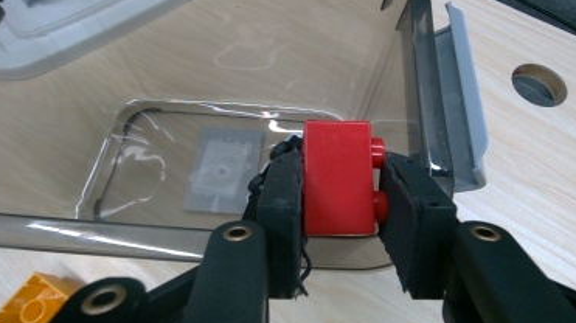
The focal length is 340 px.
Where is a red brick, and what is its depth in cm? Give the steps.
Position in the image: (337, 177)
Opposite edges: (343, 121), (343, 235)
Size in pixels = 235 - 121 = 114 px
True size: about 3.5 cm
Depth = focal length * true size / size in pixels = 340 * 3.5 / 114 = 10.4 cm
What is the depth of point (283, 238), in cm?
7.5
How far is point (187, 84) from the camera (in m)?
0.295
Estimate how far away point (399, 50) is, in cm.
17.0
